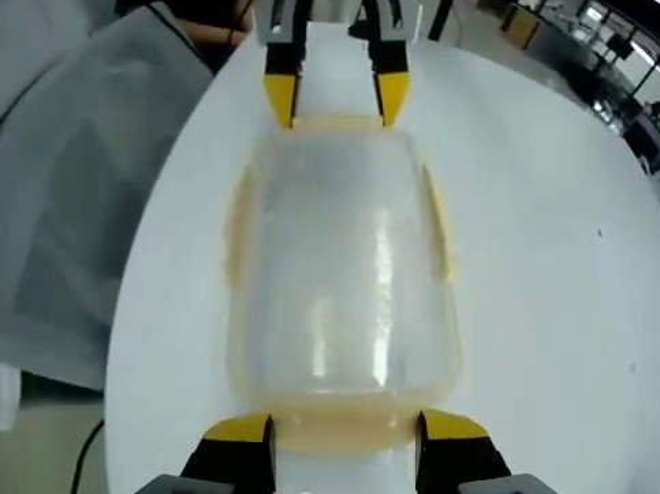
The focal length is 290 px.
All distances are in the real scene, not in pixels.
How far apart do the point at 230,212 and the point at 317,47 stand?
37.8cm

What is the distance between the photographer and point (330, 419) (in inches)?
4.17

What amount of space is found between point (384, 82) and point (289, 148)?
0.10 meters

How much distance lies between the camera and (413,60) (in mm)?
436

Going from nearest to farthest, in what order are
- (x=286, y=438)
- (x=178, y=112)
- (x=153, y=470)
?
(x=286, y=438) → (x=153, y=470) → (x=178, y=112)

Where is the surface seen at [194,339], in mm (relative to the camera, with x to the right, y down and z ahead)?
(-104, 68, 195)

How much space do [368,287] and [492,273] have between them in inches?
5.83

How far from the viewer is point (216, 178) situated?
0.27 meters

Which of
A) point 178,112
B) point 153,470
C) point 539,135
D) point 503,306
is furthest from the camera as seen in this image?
point 539,135

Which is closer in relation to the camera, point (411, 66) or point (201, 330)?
point (201, 330)

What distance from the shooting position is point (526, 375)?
0.645 ft

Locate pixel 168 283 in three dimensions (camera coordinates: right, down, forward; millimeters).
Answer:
(-135, 27, 214)

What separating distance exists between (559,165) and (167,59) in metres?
0.60

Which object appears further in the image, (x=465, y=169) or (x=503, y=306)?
(x=465, y=169)

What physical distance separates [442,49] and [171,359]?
710 mm

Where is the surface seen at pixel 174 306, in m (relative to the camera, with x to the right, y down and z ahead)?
(-0.126, 0.045, 0.206)

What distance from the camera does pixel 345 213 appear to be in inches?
7.68

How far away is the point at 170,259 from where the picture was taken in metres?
0.22

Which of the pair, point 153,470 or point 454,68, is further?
point 454,68

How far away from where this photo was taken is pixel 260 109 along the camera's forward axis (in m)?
0.32

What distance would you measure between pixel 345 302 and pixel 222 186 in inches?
6.87

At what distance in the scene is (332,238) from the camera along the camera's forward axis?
0.613ft

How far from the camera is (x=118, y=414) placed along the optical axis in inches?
6.19
